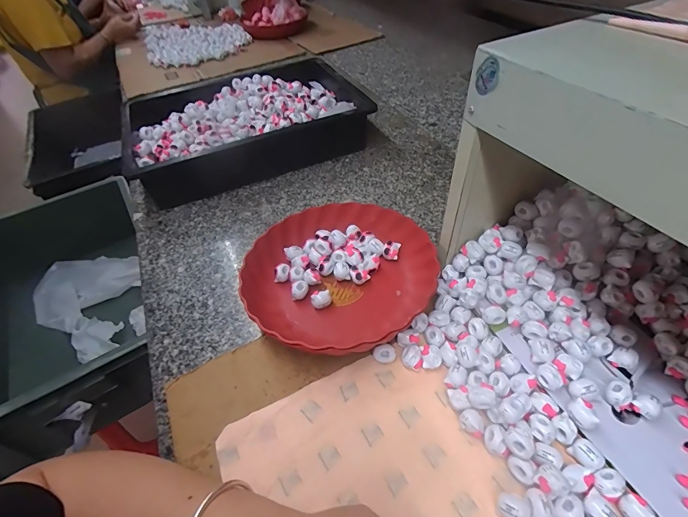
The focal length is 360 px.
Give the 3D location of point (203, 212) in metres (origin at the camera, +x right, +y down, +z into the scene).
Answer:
(-0.244, -0.080, 0.624)

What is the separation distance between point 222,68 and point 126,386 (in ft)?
2.974

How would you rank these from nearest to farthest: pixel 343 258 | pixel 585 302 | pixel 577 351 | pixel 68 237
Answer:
pixel 577 351
pixel 585 302
pixel 343 258
pixel 68 237

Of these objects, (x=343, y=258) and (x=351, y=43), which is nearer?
(x=343, y=258)

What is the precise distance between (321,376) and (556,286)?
0.927ft

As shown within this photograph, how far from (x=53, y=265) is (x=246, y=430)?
0.768 m

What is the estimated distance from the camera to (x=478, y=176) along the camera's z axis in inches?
14.82

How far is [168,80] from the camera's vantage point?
3.391 feet

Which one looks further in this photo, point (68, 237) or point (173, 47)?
point (173, 47)

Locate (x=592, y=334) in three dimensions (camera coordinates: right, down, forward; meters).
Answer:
(0.266, 0.081, 0.385)

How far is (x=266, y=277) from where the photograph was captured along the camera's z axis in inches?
18.83

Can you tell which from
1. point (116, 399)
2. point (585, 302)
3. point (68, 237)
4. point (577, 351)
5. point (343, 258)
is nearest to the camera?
point (577, 351)

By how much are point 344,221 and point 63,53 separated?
1.229 m

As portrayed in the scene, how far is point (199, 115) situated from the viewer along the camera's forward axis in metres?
0.715

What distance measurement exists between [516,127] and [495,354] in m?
0.233

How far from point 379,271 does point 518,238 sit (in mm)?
176

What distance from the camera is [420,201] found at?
604mm

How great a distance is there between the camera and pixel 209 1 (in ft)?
4.427

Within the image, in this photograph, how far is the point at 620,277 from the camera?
39.7cm

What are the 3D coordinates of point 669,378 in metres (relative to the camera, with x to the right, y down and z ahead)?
(0.328, 0.121, 0.363)

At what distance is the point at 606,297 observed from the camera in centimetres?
39.5

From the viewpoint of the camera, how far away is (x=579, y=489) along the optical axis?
301 millimetres

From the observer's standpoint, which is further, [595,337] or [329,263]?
[329,263]
